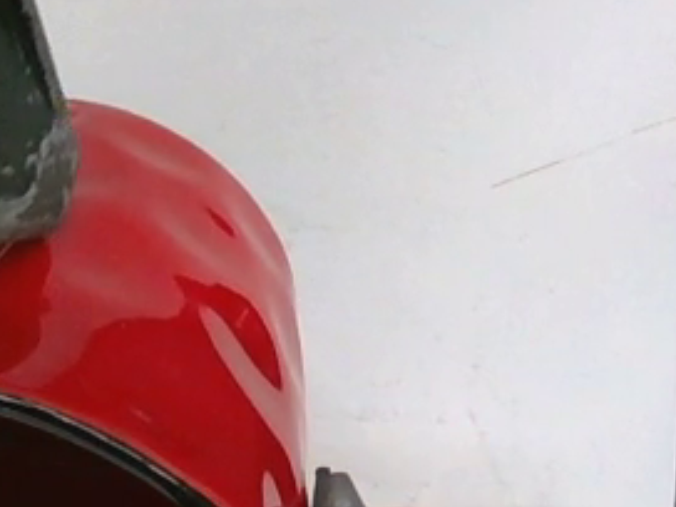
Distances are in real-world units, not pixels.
the spot at pixel (155, 152) ↔ the spot at pixel (644, 202) distance: 265 mm
distance from camera to the spot at pixel (311, 48): 379 mm
the spot at pixel (150, 41) or the spot at pixel (152, 299) in front: The spot at pixel (152, 299)
Euclidean the spot at pixel (150, 41)–the spot at pixel (108, 75): 22 mm
the spot at pixel (518, 344) depth value: 387 mm
distance from camera to the spot at pixel (644, 202): 373 mm
the spot at pixel (155, 152)/the spot at pixel (108, 75) closer to camera: The spot at pixel (155, 152)
